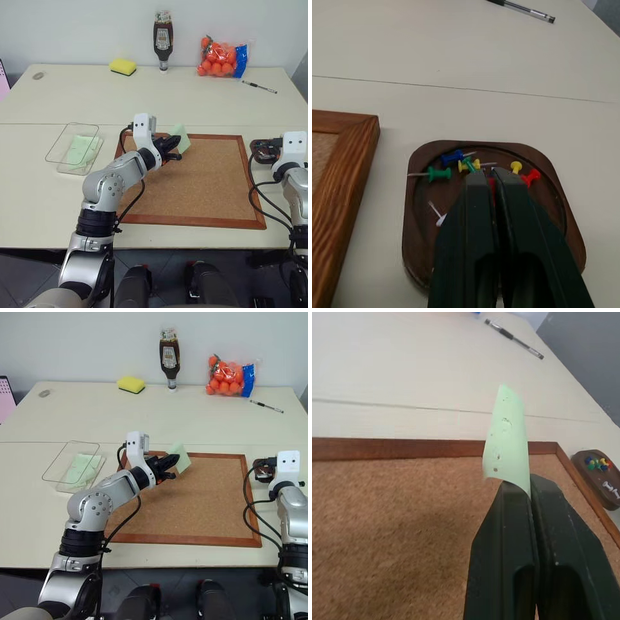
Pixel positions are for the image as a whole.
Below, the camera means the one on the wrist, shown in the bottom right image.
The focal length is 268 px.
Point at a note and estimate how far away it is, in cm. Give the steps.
Location: (507, 434)
Edge pixels: (485, 442), (527, 440)
Size in the image = sqrt((527 - 485)^2 + (442 - 440)^2) = 42 px
Actual size ≈ 1.7 cm
Distance from the camera = focal length * actual size / size in the image = 268 * 1.7 / 42 = 10.8 cm
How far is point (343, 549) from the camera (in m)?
0.136
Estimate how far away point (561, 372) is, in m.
0.627
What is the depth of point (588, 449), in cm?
41.8
